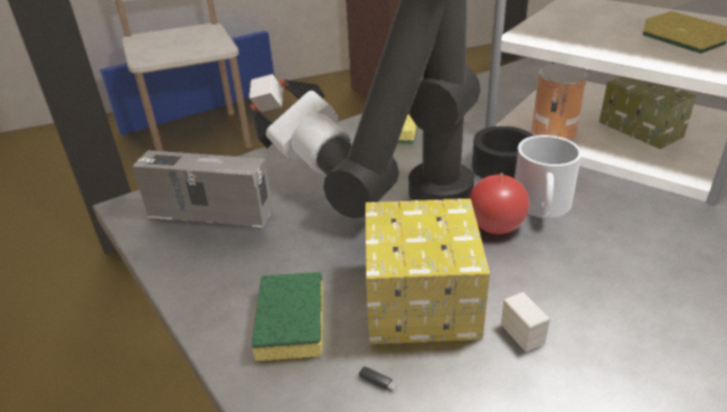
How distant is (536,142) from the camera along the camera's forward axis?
2.813 feet

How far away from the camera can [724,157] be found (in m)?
0.80

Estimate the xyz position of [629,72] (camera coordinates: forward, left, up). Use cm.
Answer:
(82.8, -37.3, 18.7)

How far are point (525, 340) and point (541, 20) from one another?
0.59m

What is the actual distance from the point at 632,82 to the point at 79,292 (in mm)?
1812

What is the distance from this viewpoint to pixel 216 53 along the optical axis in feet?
8.33

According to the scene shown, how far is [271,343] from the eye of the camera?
631 millimetres

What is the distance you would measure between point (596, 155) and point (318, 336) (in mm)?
558

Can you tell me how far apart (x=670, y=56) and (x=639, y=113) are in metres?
0.13

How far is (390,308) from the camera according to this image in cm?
62.5

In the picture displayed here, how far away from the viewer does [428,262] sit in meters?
0.62

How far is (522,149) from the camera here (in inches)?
33.39

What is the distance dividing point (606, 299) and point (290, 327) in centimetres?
36.9

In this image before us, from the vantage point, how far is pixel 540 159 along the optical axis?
87.4 cm

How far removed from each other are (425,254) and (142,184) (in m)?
0.43

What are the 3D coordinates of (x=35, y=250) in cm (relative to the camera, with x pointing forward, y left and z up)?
(224.3, 118.8, -16.1)

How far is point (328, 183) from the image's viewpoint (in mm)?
797

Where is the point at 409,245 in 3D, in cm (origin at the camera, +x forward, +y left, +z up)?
(64.1, -5.0, -4.3)
